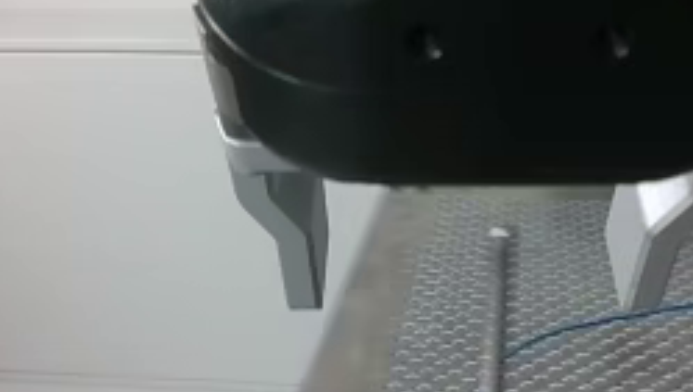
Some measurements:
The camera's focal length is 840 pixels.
Tell me which of point (140, 26) and the upright post at (491, 360) is more distant from the lens. Answer in JSON.
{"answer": "point (140, 26)"}
camera to point (37, 312) distance pls
(in feet) Answer in JSON.
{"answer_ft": 5.6}
Now find how far the upright post at (491, 360) is from point (140, 26). (in feet) Answer in JSON.
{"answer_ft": 4.0}
